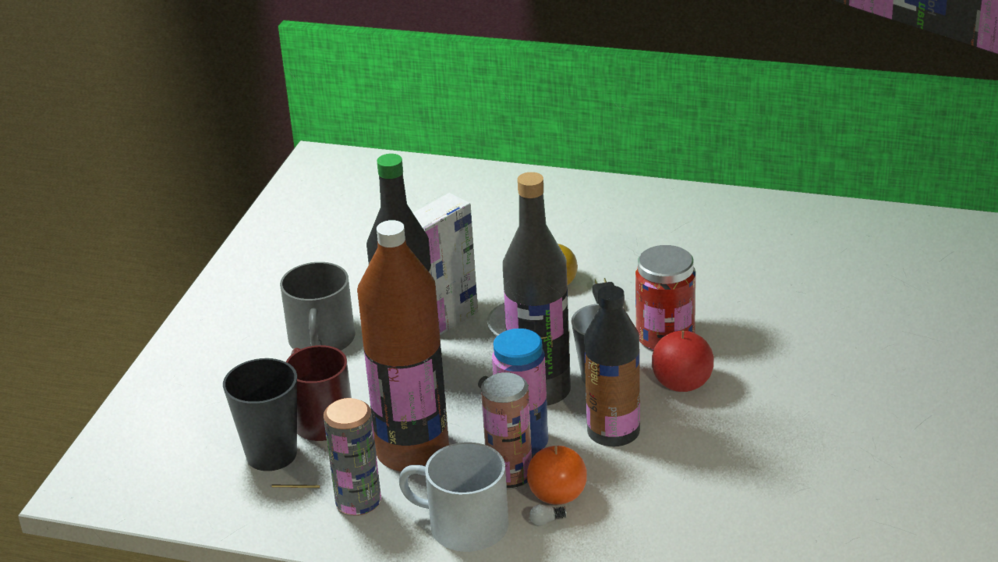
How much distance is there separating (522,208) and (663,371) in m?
0.28

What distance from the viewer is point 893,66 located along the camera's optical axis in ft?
14.23

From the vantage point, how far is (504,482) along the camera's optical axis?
1.93 m

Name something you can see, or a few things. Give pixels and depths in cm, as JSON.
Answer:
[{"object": "jar", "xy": [664, 293], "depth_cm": 217.2}]

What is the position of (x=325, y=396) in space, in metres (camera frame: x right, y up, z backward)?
(-0.205, -0.137, -2.081)

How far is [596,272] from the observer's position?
2385 mm

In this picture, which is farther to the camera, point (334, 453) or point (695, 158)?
point (695, 158)

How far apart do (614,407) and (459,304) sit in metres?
0.33

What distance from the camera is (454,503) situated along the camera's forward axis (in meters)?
1.91

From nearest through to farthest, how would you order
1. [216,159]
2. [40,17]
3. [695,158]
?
[695,158]
[216,159]
[40,17]

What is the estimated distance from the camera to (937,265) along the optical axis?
2.36m

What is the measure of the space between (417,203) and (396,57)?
0.22 meters

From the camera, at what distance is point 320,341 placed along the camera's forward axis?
2.24 metres

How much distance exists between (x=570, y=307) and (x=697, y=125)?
1.226ft

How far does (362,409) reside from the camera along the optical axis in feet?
6.38

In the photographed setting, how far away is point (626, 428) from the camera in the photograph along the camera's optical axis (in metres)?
2.07

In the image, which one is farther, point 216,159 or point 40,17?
point 40,17

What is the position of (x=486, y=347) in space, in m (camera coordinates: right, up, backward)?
(-0.015, -0.086, -2.255)
